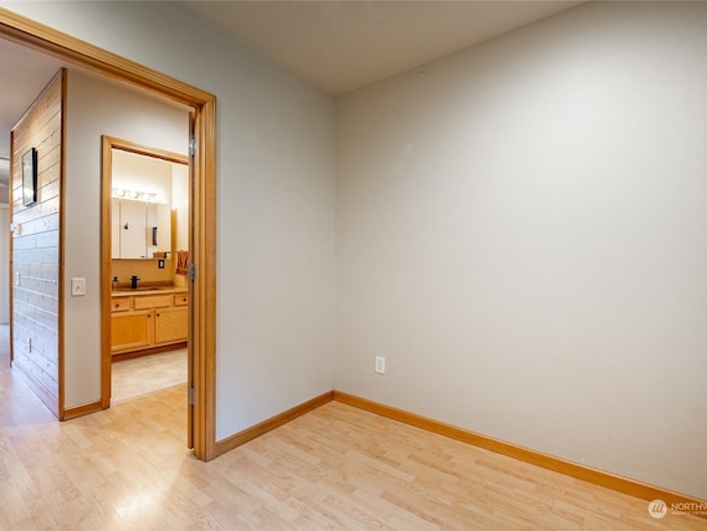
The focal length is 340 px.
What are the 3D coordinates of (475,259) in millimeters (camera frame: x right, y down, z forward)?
(790, -41, 2229)

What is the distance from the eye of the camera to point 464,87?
7.39ft

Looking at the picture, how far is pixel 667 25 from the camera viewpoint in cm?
169

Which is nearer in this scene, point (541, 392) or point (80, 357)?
point (541, 392)

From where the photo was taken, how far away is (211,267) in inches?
78.0

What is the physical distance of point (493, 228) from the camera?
216 cm

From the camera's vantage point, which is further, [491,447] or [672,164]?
[491,447]

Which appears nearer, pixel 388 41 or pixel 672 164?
pixel 672 164

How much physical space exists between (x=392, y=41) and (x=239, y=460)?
9.00 ft

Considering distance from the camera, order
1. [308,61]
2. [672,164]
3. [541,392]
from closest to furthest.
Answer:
[672,164] → [541,392] → [308,61]

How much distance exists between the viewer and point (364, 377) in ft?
9.06

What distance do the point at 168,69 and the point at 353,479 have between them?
2445mm

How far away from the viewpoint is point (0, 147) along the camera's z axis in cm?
437

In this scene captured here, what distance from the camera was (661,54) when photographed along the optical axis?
67.0 inches

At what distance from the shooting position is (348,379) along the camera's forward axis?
2862 millimetres

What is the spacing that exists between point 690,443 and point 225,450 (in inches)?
96.1

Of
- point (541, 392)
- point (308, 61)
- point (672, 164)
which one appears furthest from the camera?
point (308, 61)

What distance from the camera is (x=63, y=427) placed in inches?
92.2

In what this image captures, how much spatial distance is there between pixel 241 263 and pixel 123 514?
1.38 meters

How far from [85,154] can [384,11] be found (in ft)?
8.21

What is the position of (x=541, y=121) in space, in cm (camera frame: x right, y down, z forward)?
(109, -84, 200)

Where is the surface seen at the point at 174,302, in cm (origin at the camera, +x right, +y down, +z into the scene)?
(-238, 49, 439)

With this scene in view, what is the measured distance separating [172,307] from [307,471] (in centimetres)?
332
